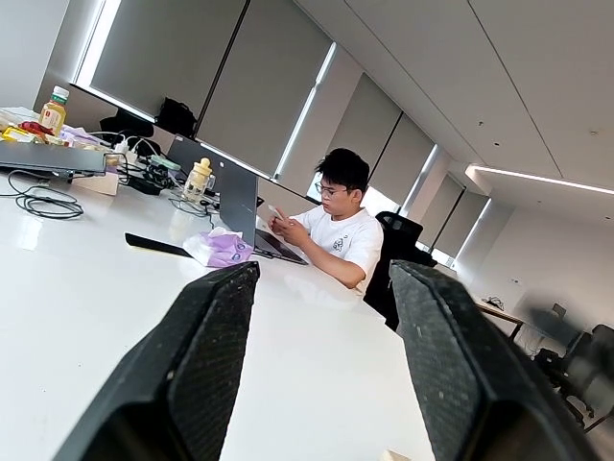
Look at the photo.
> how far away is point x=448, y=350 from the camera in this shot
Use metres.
0.062 m
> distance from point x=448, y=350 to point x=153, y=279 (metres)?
0.503 m
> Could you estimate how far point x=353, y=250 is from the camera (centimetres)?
115.7 cm
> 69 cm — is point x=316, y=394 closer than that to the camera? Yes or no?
Yes
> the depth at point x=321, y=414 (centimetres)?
35.2 cm
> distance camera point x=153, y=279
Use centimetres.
47.0 cm
